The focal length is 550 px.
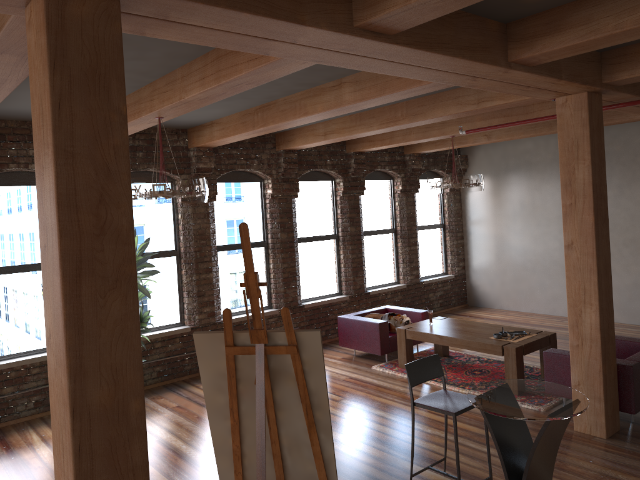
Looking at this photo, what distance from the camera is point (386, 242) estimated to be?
10319 mm

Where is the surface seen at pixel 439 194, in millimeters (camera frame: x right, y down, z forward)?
(2465, -406, 11402)

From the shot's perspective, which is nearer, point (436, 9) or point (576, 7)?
point (436, 9)

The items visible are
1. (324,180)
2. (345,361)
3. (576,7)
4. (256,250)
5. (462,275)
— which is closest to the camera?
(576,7)

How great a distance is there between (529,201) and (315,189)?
415 centimetres

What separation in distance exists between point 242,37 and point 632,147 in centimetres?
820

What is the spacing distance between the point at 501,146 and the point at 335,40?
28.0ft

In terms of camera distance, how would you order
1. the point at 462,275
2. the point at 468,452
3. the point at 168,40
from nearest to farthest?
1. the point at 168,40
2. the point at 468,452
3. the point at 462,275

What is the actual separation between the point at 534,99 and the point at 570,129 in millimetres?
537

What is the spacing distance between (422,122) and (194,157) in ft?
10.2

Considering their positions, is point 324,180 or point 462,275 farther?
point 462,275

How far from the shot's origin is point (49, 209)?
7.04ft

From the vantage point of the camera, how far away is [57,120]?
6.82ft

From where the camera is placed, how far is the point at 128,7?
2.34 metres

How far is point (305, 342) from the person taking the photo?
9.42 ft

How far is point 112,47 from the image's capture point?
222 centimetres

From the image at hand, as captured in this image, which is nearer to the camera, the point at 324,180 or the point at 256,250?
the point at 256,250

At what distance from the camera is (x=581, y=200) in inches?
195

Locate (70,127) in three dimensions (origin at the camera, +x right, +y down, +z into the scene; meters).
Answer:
(-0.95, -0.33, 2.11)

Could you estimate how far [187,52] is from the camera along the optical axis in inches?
160

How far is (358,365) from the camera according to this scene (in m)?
7.63

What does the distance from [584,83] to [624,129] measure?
5276 millimetres

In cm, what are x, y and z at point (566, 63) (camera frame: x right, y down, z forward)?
(195, -119, 438)
